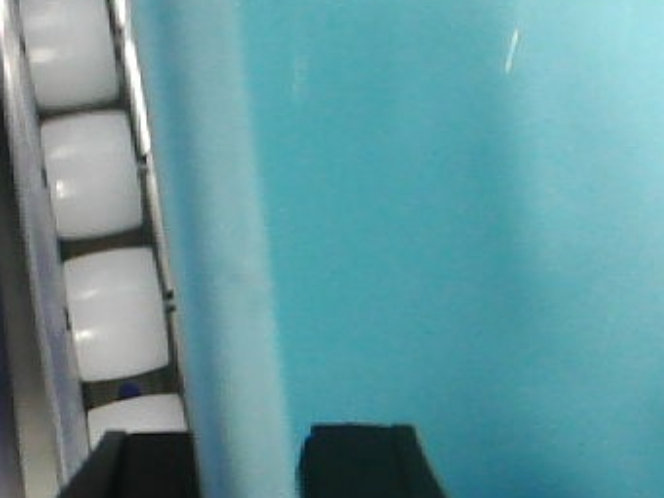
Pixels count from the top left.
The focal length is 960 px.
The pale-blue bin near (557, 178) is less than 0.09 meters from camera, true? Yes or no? No.
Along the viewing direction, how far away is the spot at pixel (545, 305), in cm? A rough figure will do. Around 21 centimeters.
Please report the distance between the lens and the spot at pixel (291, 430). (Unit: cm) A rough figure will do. The depth is 23 centimeters.
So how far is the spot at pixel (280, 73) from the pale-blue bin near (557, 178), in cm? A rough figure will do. ~7 centimeters
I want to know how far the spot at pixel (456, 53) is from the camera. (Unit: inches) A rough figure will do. About 8 inches.
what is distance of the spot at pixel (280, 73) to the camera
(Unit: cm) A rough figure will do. Somewhere near 23 centimeters.
